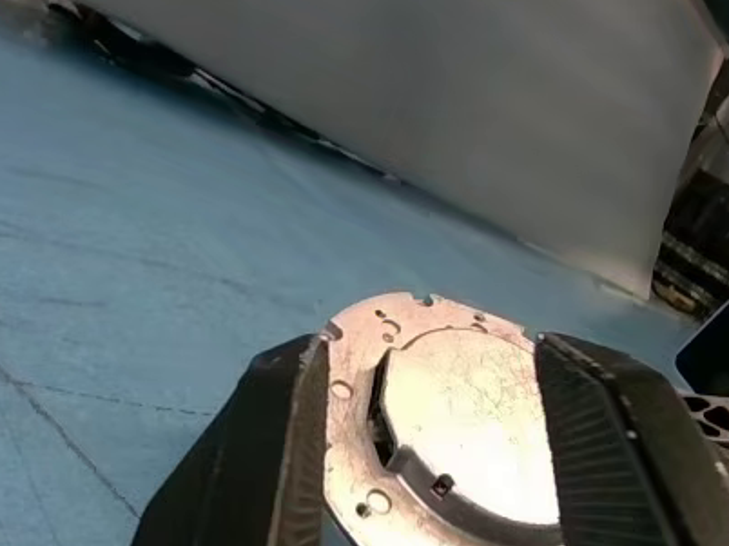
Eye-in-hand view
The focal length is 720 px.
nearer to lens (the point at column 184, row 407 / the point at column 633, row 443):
The point at column 633, row 443.
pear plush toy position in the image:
Not in view.
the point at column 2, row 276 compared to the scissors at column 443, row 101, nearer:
Not in this picture.
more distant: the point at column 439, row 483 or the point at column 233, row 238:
The point at column 233, row 238.
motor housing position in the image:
column 456, row 497
